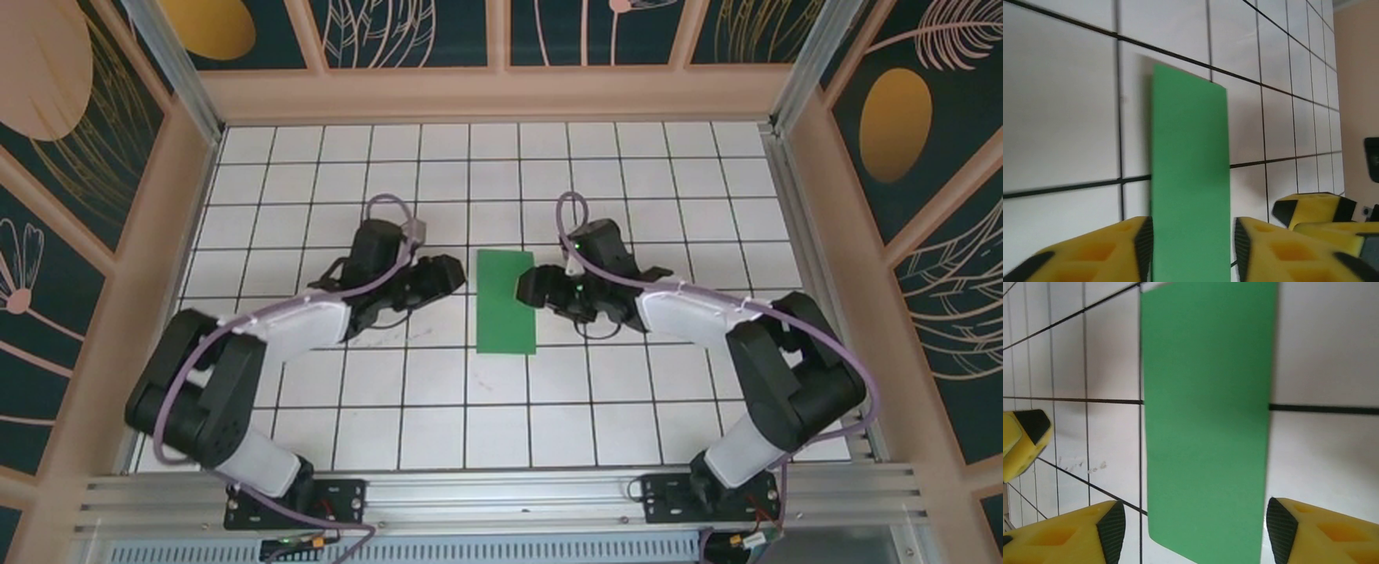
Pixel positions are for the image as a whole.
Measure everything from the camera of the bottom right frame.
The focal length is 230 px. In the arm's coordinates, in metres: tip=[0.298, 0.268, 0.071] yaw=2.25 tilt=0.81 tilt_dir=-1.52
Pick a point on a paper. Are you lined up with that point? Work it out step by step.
Paper: pixel (1206, 417)
Going straight down, the gripper lands at: (1259, 481)
Gap right in the picture: about -0.037 m
Gap up in the picture: about 0.038 m
Picture right, in the arm's axes = (cos(yaw), sin(yaw)) = (cos(2.25), sin(2.25)) = (-0.628, 0.778)
Picture up, in the arm's axes = (-sin(yaw), cos(yaw)) = (-0.778, -0.628)
Move = gap right * picture right + gap up * picture up = -0.037 * (-0.628, 0.778) + 0.038 * (-0.778, -0.628) = (-0.006, -0.053) m
Goal = tip + move = (0.298, 0.268) + (-0.006, -0.053) = (0.292, 0.215) m
Distance to move = sqrt((-0.006)^2 + (-0.053)^2) = 0.053 m
Lined up (within 0.02 m)? 0.053 >= 0.02, so no
